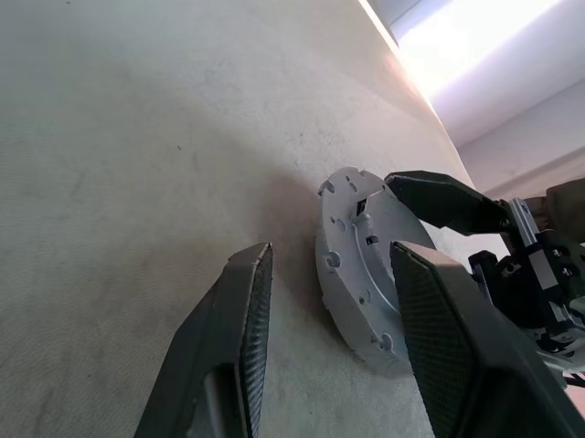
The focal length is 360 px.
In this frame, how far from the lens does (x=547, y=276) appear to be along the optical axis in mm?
168

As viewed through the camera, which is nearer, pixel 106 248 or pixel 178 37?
pixel 106 248

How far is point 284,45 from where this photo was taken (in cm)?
28.8

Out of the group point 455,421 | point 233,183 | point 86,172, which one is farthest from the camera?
point 233,183

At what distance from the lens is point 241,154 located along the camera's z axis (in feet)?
0.58

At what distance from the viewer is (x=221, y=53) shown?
0.688ft

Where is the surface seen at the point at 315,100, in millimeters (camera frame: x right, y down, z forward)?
(14, -88, 281)

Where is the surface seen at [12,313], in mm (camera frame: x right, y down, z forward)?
(-64, 23, 80)

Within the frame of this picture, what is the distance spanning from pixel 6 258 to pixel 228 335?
0.06 m

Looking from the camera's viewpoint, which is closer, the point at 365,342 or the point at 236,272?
the point at 236,272

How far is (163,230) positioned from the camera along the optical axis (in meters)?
0.12

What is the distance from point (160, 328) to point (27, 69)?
0.298 feet

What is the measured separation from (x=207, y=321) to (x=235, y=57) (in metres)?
0.19

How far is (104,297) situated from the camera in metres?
0.10

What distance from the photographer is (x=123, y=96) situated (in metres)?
0.14

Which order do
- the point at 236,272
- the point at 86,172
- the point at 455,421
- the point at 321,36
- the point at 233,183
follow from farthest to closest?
1. the point at 321,36
2. the point at 233,183
3. the point at 86,172
4. the point at 236,272
5. the point at 455,421

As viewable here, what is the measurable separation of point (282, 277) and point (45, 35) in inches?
4.85

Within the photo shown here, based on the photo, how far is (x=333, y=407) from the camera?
0.14m

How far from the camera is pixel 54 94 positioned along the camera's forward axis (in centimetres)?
11.5

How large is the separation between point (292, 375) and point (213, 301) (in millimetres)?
69

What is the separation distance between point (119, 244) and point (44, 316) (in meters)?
0.03

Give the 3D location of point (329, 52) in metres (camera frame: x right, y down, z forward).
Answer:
(0.032, -0.165, 0.369)

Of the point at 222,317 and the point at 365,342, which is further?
the point at 365,342
